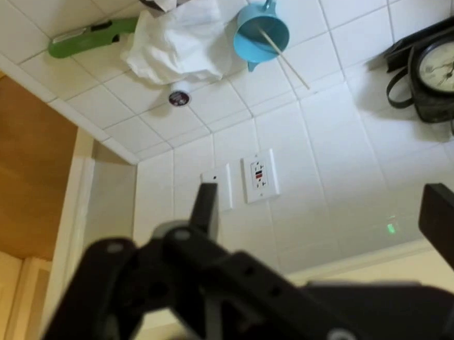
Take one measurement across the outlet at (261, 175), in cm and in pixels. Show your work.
True size ≈ 6.9 cm
Edge pixels: (244, 178), (275, 173)
Apparent size = √((275 − 244)² + (178 − 173)²) = 31 px
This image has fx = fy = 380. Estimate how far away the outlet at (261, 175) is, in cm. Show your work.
Distance = focal length × true size ÷ apparent size = 380 × 6.9 ÷ 31 = 84.6 cm
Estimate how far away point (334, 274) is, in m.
0.33
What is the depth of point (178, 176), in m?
0.89
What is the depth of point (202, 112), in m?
0.85
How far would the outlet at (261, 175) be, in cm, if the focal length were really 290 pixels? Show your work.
Distance = focal length × true size ÷ apparent size = 290 × 6.9 ÷ 31 = 64.5 cm
